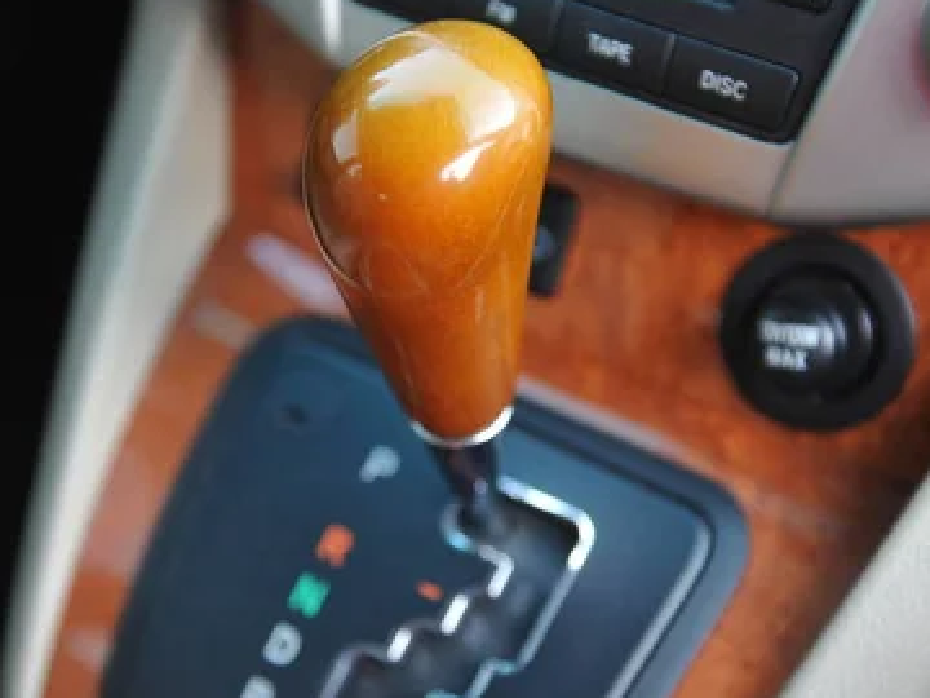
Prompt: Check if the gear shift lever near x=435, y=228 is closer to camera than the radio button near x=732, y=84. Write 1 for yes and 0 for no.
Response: 1

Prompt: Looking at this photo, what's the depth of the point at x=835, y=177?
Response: That's 58.2 centimeters.

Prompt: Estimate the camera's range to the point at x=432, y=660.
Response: It's about 65.5 centimeters away.

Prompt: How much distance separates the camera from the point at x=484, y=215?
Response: Roughly 45.7 centimeters.

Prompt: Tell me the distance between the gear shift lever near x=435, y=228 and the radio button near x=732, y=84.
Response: Around 15.3 centimeters.

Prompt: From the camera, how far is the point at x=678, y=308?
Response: It's about 63.5 centimeters away.

